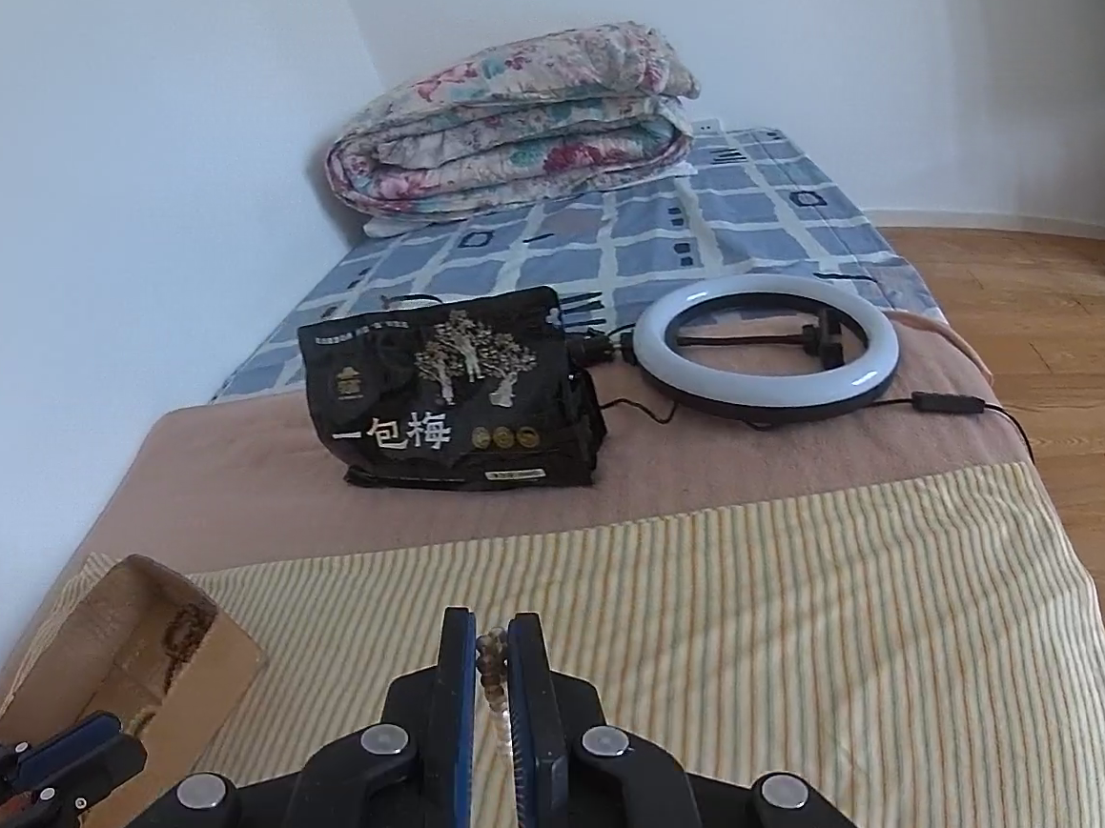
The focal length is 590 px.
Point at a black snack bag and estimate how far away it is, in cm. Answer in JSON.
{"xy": [436, 397], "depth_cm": 45.7}
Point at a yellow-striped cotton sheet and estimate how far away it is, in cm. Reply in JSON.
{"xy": [907, 642], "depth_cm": 25.8}
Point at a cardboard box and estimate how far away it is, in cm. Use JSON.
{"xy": [144, 646], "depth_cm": 43.5}
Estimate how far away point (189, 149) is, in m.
0.789
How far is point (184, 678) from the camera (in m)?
0.332
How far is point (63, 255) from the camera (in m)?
0.596
